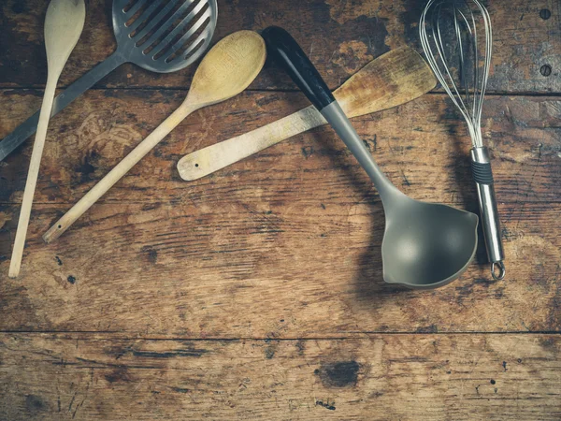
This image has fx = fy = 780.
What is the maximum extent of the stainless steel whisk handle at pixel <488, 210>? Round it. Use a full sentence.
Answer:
Along its longest axis, the stainless steel whisk handle at pixel <488, 210> measures 0.14 m.
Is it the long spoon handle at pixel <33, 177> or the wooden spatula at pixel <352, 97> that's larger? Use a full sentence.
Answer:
The larger object between the long spoon handle at pixel <33, 177> and the wooden spatula at pixel <352, 97> turns out to be the wooden spatula.
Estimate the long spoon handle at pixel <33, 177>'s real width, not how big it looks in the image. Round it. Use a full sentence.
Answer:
A gripper closing on the long spoon handle at pixel <33, 177> needs an opening of about 0.01 m.
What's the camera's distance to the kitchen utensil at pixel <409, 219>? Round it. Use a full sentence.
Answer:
Relative to the camera, the kitchen utensil at pixel <409, 219> sits at a depth of 0.80 m.
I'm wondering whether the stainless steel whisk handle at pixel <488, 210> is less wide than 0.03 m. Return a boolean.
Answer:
true
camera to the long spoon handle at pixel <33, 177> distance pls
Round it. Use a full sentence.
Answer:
By my estimate, the long spoon handle at pixel <33, 177> is 0.78 m from the camera.
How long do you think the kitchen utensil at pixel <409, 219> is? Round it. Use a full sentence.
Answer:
The physical length of the kitchen utensil at pixel <409, 219> comes to roughly 0.32 m.
